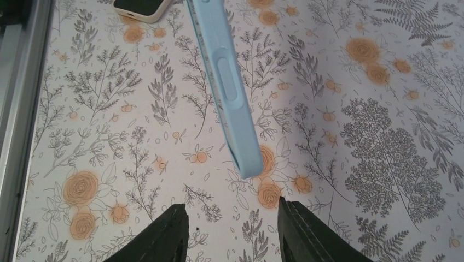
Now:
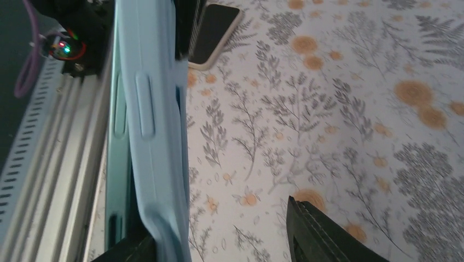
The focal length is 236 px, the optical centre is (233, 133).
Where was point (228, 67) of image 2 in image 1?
[179, 20]
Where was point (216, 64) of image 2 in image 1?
[166, 16]
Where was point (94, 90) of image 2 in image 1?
[19, 43]
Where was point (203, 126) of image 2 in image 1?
[151, 84]
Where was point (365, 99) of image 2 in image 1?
[318, 56]
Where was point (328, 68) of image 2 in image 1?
[283, 24]
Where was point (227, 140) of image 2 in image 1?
[177, 97]
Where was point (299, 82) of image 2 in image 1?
[254, 38]
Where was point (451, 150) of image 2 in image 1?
[391, 104]
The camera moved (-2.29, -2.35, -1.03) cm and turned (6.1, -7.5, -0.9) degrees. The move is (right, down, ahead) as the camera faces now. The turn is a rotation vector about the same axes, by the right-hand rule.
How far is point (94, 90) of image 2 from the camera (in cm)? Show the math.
In image 1: (19, 43)
Lens distortion: small
Corrected for the turn = (19, 43) rotated by (-6.1, 7.5, 0.9) degrees = (76, 75)
Parallax in x = 76 - 94 = -18 px
Pixels from centre = 76 - 233 = -157 px
Depth = (focal length * move right - pixels from centre * move ahead) / parallax = (236 * (-2.29) - (-157) * (-1.03)) / (-18) = (-540.44 - 161.71) / (-18) = -702.15 / (-18) = 39.0 cm
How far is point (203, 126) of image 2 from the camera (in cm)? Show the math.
In image 1: (151, 84)
Lens distortion: small
Corrected for the turn = (151, 84) rotated by (-6.1, 7.5, 0.9) degrees = (186, 110)
Parallax in x = 186 - 203 = -17 px
Pixels from centre = 186 - 233 = -47 px
Depth = (focal length * move right - pixels from centre * move ahead) / parallax = (236 * (-2.29) - (-47) * (-1.03)) / (-17) = (-540.44 - 48.41) / (-17) = -588.85 / (-17) = 34.6 cm
